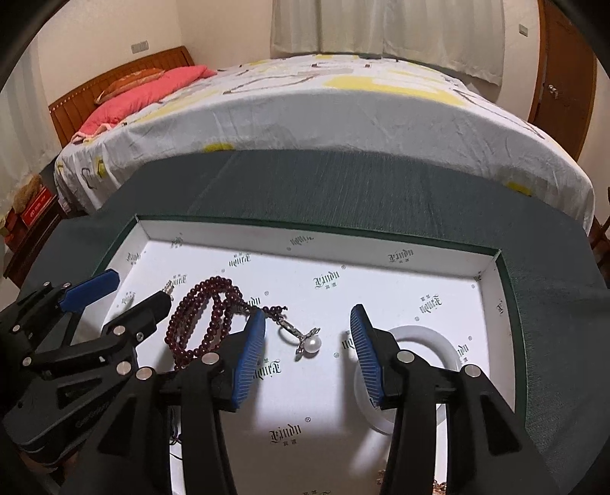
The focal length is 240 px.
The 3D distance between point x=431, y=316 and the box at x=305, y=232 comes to 10.5 cm.
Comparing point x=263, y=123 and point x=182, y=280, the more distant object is point x=263, y=123.
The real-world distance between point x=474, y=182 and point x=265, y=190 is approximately 30.0 cm.
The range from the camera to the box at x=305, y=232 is 16.1 cm.
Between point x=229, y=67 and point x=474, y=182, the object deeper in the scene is point x=229, y=67.
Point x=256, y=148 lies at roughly 37.5 cm from the camera.
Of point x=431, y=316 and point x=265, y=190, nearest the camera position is point x=431, y=316.
